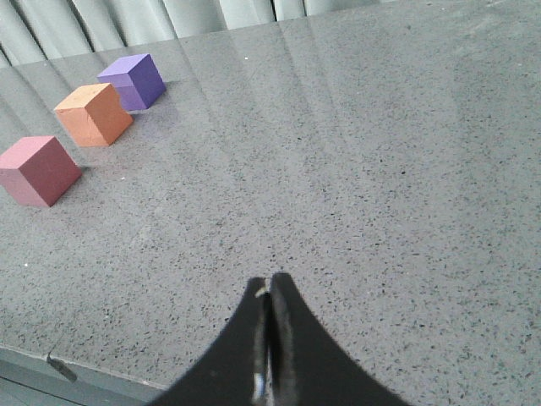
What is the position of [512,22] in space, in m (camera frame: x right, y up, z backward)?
(0.293, 0.204, -0.502)

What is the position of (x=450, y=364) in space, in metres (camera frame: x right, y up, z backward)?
(0.102, -0.095, -0.234)

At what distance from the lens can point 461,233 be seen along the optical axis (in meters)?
0.30

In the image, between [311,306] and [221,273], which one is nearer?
[311,306]

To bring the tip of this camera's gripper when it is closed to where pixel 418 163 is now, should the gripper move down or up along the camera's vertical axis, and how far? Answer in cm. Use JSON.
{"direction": "up", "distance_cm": 5.8}

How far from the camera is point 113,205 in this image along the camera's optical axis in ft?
1.47

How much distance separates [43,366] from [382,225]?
0.933ft

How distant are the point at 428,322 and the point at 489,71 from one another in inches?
11.98

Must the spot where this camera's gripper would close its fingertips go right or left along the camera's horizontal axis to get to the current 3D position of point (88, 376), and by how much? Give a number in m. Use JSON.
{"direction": "left", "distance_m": 0.135}

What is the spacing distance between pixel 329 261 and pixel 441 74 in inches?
10.79

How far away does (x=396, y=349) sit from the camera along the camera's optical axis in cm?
24.9

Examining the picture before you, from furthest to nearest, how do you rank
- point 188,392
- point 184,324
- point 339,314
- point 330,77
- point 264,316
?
1. point 330,77
2. point 184,324
3. point 339,314
4. point 264,316
5. point 188,392

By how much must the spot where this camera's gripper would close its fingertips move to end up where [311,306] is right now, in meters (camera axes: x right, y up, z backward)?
(0.027, -0.046, -0.170)

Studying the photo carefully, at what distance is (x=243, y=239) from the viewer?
354mm

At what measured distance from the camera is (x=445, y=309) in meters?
0.26

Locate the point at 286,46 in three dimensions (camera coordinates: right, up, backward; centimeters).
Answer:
(3.0, 22.8, -64.7)

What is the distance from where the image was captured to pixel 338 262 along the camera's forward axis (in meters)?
0.31

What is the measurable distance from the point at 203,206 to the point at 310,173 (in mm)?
108

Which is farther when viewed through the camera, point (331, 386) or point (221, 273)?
point (221, 273)

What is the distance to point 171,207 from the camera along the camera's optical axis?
41.9cm

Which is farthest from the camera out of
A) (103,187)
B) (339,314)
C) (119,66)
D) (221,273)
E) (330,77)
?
(119,66)

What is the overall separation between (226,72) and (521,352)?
52.9 centimetres

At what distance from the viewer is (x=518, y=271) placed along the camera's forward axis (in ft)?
0.86

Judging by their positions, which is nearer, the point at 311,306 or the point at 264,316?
the point at 264,316

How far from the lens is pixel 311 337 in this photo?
81mm

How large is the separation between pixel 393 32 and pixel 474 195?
1.115 ft

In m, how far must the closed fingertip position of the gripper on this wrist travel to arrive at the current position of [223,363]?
0.04
